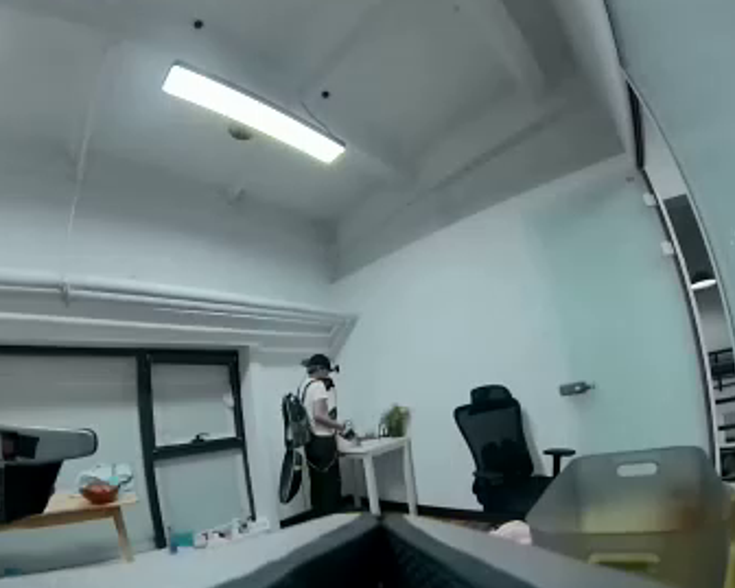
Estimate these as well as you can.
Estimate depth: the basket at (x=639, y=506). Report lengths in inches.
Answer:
approx. 17.4 in
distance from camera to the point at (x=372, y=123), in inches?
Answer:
approx. 123.4 in
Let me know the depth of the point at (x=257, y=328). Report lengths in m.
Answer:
approx. 3.280 m
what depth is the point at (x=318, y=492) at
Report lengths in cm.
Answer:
approx. 247.0 cm
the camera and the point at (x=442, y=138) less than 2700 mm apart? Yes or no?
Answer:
no
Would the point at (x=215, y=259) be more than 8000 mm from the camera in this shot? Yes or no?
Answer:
no
